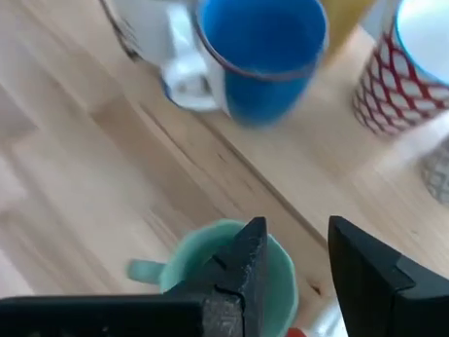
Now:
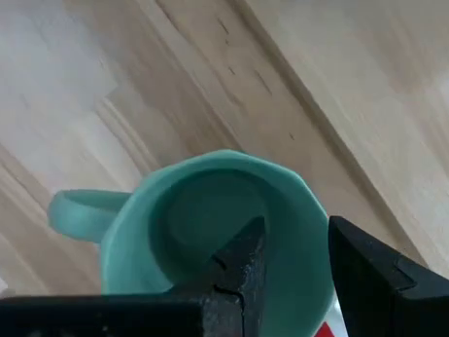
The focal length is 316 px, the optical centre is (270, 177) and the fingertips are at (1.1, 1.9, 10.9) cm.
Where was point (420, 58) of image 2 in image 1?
[340, 159]
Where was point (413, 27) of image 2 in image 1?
[333, 142]
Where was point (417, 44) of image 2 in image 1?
[336, 150]
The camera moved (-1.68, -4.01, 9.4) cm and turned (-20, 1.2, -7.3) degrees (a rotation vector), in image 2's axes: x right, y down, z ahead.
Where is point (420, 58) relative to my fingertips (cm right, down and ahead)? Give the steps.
Same point in image 1: (340, 159)
Lens distortion: small
Without the rotation = (340, 159) rotated by (20, -1.2, 7.3) degrees = (348, 52)
Disparity in x = 348 − 420 = -72 px
Pixels from centre = 348 − 270 = 78 px
Depth = (focal length × move right − pixels from centre × move ahead) / disparity = (316 × (-1.68) − 78 × 9.4) / (-72) = (-530.88 − 733.2) / (-72) = -1264.08 / (-72) = 17.6 cm
Right of the camera = (x − centre x) × depth / focal length = (420 − 270) × 17.6 / 316 = 8.4 cm
Down from the camera = (y − centre y) × depth / focal length = (58 − 177) × 17.6 / 316 = -6.6 cm
From the fingertips = (right, down, depth) − fingertips = (8.4, -6.6, 17.6) − (1.1, 1.9, 10.9) = (7.3, -8.5, 6.7) cm
Between the fingers? no
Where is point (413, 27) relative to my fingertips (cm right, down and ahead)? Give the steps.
Same point in image 1: (333, 142)
Lens distortion: small
Without the rotation = (333, 142) rotated by (20, -1.2, 7.3) degrees = (344, 31)
Disparity in x = 344 − 413 = -69 px
Pixels from centre = 344 − 270 = 74 px
Depth = (focal length × move right − pixels from centre × move ahead) / disparity = (316 × (-1.68) − 74 × 9.4) / (-69) = (-530.88 − 695.6) / (-69) = -1226.48 / (-69) = 17.8 cm
Right of the camera = (x − centre x) × depth / focal length = (413 − 270) × 17.8 / 316 = 8.1 cm
Down from the camera = (y − centre y) × depth / focal length = (27 − 177) × 17.8 / 316 = -8.4 cm
From the fingertips = (right, down, depth) − fingertips = (8.1, -8.4, 17.8) − (1.1, 1.9, 10.9) = (7.0, -10.3, 6.9) cm
Between the fingers? no
